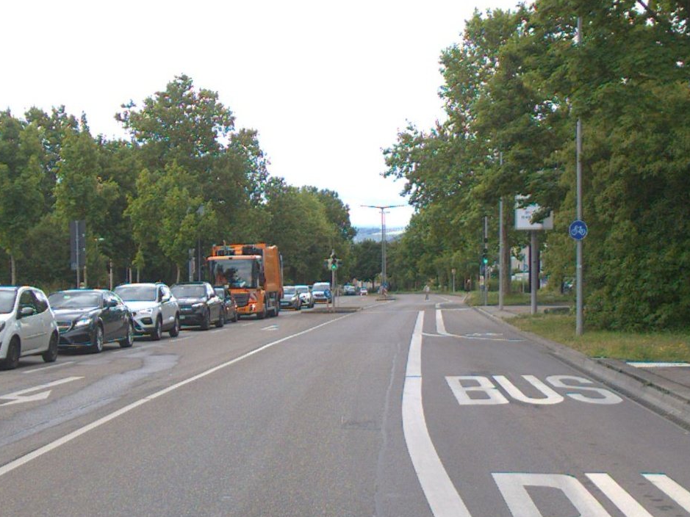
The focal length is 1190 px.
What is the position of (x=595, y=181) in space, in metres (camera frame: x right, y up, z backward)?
(5.49, 1.62, -26.41)

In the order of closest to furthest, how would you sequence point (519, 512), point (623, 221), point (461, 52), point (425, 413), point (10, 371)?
point (519, 512) → point (425, 413) → point (10, 371) → point (623, 221) → point (461, 52)

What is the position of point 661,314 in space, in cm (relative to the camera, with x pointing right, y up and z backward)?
(703, -120, -2679)

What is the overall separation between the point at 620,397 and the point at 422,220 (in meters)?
60.8

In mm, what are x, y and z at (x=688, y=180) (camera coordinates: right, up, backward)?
(7695, 1665, -27130)

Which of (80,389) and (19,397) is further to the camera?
(80,389)

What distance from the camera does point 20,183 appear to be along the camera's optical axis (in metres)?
37.3

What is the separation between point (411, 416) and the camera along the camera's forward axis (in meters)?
12.9

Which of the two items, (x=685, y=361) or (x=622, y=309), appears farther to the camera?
(x=622, y=309)

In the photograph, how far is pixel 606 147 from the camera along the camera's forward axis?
1064 inches

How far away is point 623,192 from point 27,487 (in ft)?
64.5

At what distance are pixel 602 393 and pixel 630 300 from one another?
1142 cm

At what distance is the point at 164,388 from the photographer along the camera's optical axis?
15931 millimetres

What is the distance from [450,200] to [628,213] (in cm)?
4540

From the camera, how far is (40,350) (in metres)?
22.7

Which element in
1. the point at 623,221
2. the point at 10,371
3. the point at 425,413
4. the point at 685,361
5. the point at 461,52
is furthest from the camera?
the point at 461,52

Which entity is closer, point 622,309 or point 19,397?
point 19,397

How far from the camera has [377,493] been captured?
8.42m

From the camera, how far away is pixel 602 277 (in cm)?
2800

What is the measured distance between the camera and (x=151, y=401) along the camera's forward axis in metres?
14.3

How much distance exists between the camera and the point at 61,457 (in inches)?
386

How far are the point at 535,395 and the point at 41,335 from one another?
1095 centimetres

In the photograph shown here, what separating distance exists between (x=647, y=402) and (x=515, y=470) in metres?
5.51
